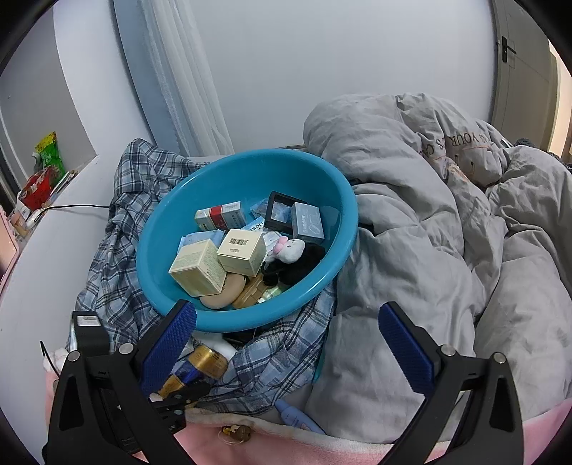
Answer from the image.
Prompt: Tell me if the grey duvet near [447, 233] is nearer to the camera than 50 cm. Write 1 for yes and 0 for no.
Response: 1

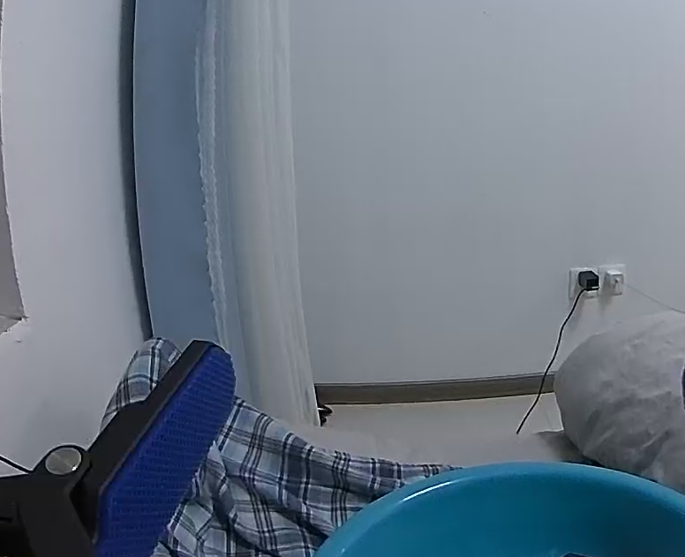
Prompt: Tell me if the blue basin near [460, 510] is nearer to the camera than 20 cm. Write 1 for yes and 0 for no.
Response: 0

